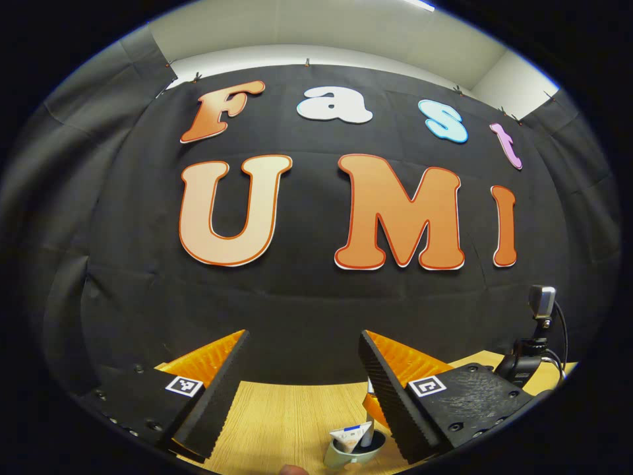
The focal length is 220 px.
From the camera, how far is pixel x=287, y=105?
Maybe 57 centimeters.
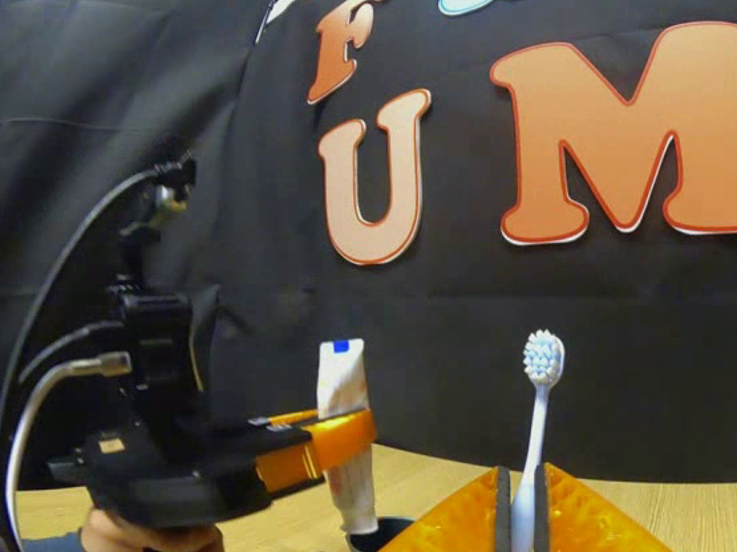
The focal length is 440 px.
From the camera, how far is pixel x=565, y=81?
Maybe 45 centimeters.
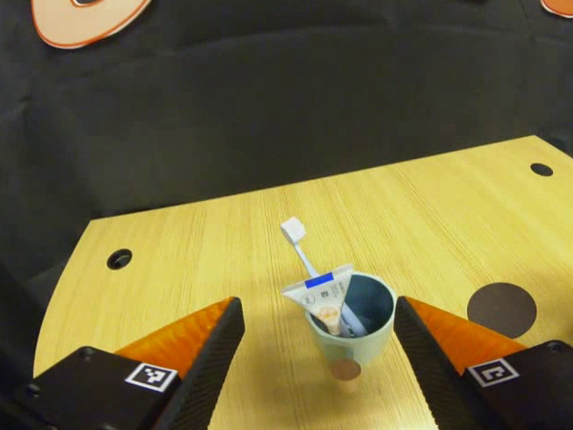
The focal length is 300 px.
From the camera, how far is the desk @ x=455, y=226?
Maybe 37 centimeters.
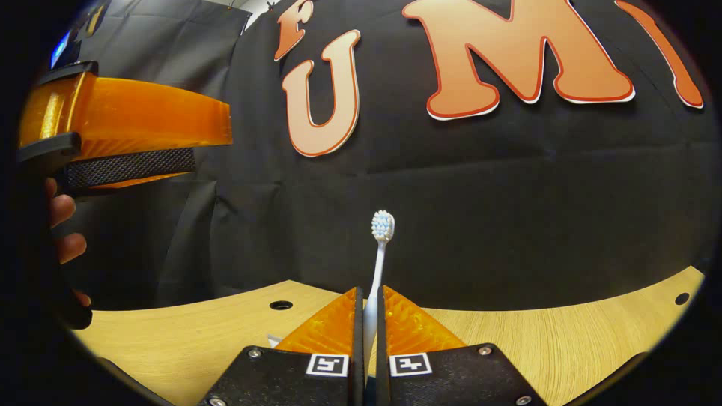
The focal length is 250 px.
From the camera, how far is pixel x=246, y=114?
Maybe 63 centimeters.
